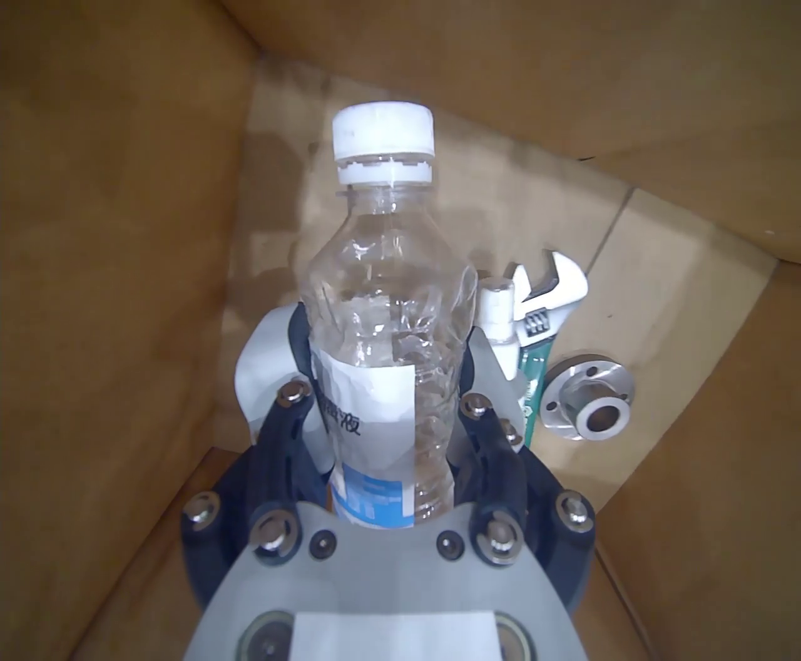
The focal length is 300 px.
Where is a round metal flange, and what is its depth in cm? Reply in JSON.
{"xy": [589, 398], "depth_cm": 16.5}
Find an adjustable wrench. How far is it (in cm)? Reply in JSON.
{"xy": [544, 294], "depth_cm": 15.8}
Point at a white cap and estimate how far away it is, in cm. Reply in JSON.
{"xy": [383, 134], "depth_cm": 8.6}
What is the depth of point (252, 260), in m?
0.16
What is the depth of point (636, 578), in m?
0.18
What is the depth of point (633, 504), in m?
0.20
